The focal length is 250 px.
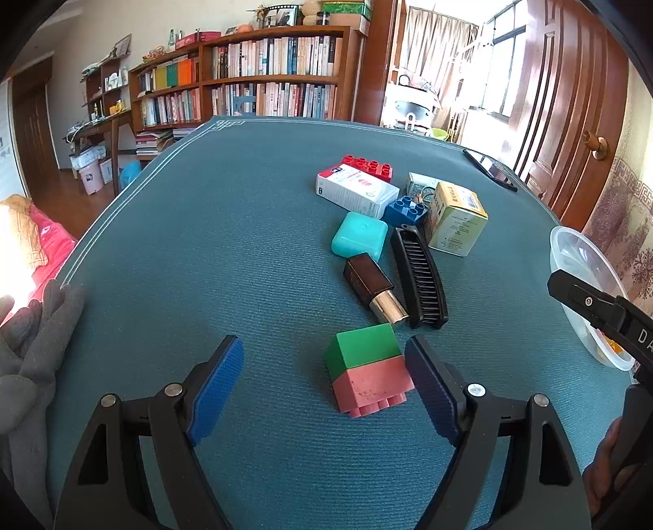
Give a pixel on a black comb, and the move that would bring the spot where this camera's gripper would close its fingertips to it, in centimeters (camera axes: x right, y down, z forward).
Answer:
(420, 277), offset (7.4, -3.1, 4.7)

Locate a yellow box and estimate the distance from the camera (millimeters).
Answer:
(455, 218), 192 millimeters

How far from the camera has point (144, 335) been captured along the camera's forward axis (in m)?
0.136

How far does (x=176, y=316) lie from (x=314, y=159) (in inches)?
10.93

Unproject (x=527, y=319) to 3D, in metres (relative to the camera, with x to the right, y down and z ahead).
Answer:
(0.188, 0.043, 0.171)

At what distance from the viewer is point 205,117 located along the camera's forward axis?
1.123m

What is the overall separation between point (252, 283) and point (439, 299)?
134 mm

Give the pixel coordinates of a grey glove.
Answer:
(31, 347)

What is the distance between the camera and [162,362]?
0.416 ft

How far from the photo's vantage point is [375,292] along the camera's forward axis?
0.516 feet

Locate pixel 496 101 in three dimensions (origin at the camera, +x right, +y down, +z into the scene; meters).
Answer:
(2.312, -2.279, 2.134)

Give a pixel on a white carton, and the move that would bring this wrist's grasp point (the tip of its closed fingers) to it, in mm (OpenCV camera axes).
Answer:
[356,191], offset (32, -112, 98)

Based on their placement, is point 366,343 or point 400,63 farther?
point 400,63

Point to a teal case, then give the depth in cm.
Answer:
[359,235], 19.7 cm

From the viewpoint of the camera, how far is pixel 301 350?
5.73 inches

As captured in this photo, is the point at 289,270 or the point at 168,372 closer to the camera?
the point at 168,372

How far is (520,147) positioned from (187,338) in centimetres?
137.1

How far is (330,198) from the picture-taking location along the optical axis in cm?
25.2

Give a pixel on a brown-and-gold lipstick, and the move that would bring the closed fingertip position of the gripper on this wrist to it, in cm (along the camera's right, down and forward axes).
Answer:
(374, 290), offset (3.3, -2.3, 2.8)

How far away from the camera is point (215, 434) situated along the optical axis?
105 mm

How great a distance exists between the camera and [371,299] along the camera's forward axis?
0.160 metres

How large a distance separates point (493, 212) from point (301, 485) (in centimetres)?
37.6

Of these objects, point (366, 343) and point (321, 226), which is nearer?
point (366, 343)
